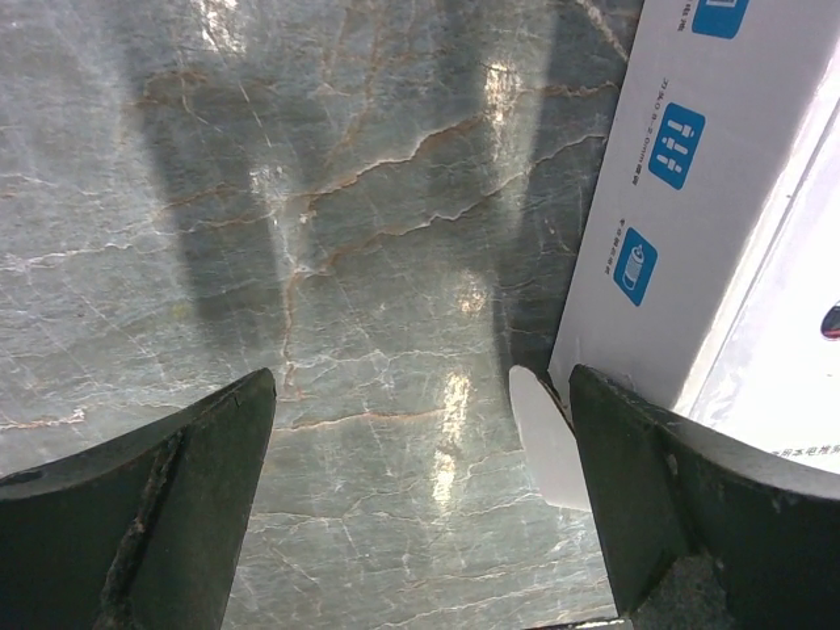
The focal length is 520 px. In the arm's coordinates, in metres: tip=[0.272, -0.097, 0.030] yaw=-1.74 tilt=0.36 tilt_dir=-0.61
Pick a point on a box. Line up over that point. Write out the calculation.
Box: pixel (704, 294)
Going straight down, the gripper lands at: (410, 336)
Error right in the image ≈ 0.055 m
Error up in the image ≈ 0.042 m
Image right, in the arm's axes = (cos(yaw), sin(yaw)) = (cos(-1.74), sin(-1.74)) = (-0.168, -0.986)
Image up, in the arm's axes = (-sin(yaw), cos(yaw)) = (0.986, -0.168)
Move = error right × image right + error up × image up = 0.055 × (-0.168, -0.986) + 0.042 × (0.986, -0.168) = (0.032, -0.061) m
Goal = tip + move = (0.272, -0.097) + (0.032, -0.061) = (0.304, -0.158) m
Distance to move = √(0.032² + (-0.061)²) = 0.069 m
Lined up before moving (within 0.02 m)? 0.069 ≥ 0.02, so no
